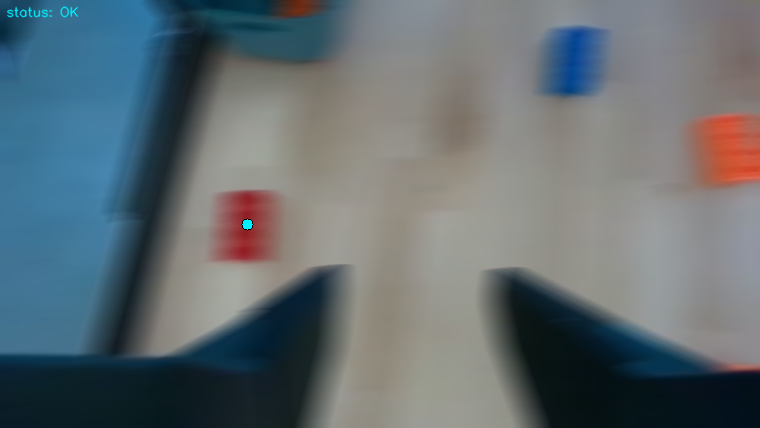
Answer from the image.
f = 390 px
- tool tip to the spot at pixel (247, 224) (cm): 27.3
